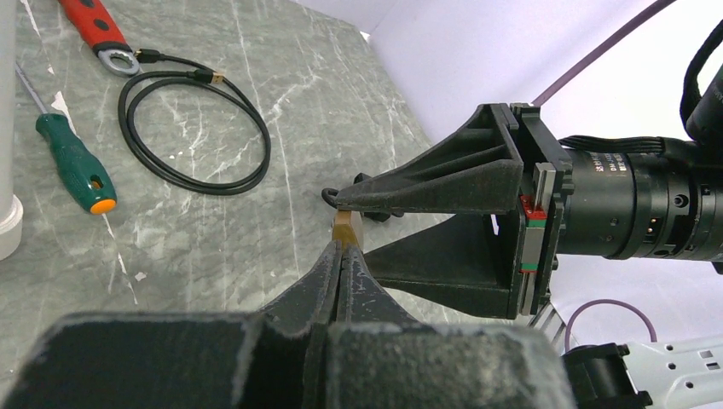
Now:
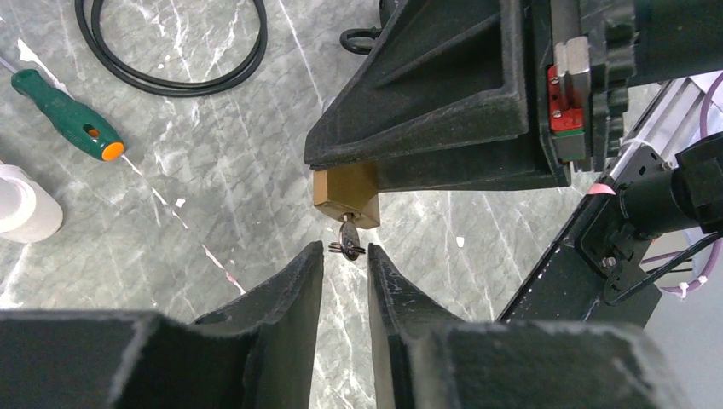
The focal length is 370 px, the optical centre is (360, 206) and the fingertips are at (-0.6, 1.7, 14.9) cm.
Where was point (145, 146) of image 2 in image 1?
[129, 213]
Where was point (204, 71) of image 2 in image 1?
[206, 174]
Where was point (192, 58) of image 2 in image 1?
[200, 161]
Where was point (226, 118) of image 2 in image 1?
[211, 217]
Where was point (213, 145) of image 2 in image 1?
[192, 235]
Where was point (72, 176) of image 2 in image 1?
[43, 215]
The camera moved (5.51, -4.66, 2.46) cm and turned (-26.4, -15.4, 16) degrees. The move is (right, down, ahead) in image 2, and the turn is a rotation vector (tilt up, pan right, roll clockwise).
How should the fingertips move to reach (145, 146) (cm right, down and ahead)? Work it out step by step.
Same point in image 1: (129, 213)
Lens distortion: small
Without the rotation = (129, 213) rotated by (26.4, 15.4, -16) degrees = (227, 93)
Shift in x = 227 − 145 = 82 px
Pixels from centre = 227 − 360 = -133 px
Depth = (focal length × move right − pixels from centre × move ahead) ÷ shift = (370 × 5.51 − (-133) × 2.46) ÷ 82 = (2038.7 − (-327.18)) ÷ 82 = 2365.88 ÷ 82 = 28.9 cm
Right of the camera ≈ -17.0 cm
Down from the camera ≈ -4.8 cm
Offset = (right, down, depth) − fingertips = (-17.0, -4.8, 28.9) − (-0.6, 1.7, 14.9) = (-16.4, -6.5, 14.0) cm
Between the fingers? no
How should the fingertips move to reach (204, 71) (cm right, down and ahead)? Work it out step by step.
Same point in image 1: (206, 174)
Lens distortion: small
Without the rotation = (206, 174) rotated by (26.4, 15.4, -16) degrees = (274, 29)
Shift in x = 274 − 204 = 70 px
Pixels from centre = 274 − 360 = -86 px
Depth = (focal length × move right − pixels from centre × move ahead) ÷ shift = (370 × 5.51 − (-86) × 2.46) ÷ 70 = (2038.7 − (-211.56)) ÷ 70 = 2250.26 ÷ 70 = 32.1 cm
Right of the camera ≈ -13.7 cm
Down from the camera ≈ -11.9 cm
Offset = (right, down, depth) − fingertips = (-13.7, -11.9, 32.1) − (-0.6, 1.7, 14.9) = (-13.1, -13.6, 17.2) cm
Between the fingers? no
